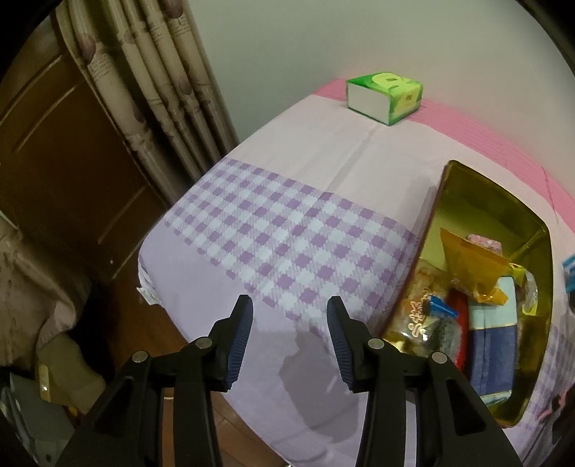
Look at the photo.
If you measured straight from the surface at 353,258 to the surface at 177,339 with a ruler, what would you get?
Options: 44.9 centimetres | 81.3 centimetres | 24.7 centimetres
81.3 centimetres
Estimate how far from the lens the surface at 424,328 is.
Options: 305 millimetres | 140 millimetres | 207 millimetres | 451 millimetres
140 millimetres
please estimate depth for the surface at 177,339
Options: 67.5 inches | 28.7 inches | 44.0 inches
28.7 inches
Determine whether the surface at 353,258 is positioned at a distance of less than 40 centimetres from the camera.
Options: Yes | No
Yes
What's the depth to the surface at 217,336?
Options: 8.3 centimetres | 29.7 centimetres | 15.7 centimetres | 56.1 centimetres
8.3 centimetres
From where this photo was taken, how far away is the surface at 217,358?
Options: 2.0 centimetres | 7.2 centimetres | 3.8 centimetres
7.2 centimetres
